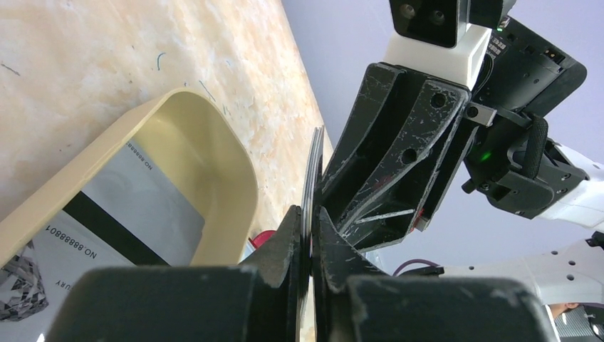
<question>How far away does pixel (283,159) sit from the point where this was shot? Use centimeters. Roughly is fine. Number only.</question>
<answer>41</answer>
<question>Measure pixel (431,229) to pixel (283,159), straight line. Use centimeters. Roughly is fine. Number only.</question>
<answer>52</answer>
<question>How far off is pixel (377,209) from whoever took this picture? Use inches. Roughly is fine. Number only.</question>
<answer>7</answer>
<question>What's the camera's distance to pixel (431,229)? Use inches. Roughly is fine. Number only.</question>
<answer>30</answer>
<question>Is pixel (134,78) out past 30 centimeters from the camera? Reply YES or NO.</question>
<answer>NO</answer>
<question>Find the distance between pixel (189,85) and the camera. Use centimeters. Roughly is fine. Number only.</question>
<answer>26</answer>
